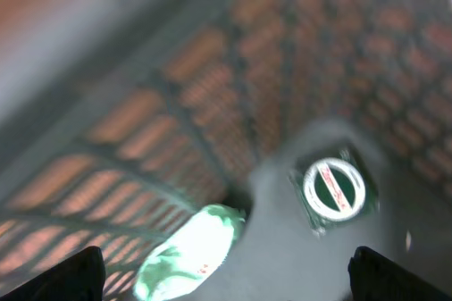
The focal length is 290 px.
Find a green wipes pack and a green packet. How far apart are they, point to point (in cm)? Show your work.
Green wipes pack: at (181, 263), depth ≈ 24.5 cm
Green packet: at (330, 178), depth ≈ 27.4 cm
Offset in the image plane ≈ 15.4 cm
Depth offset = 27.4 - 24.5 = 2.9 cm
Distance = sqrt(offset in the image plane^2 + depth offset^2) = sqrt(15.4^2 + 2.9^2) = 15.7 cm
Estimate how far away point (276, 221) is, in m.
0.297
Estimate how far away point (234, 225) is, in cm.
27.4
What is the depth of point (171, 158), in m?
0.168
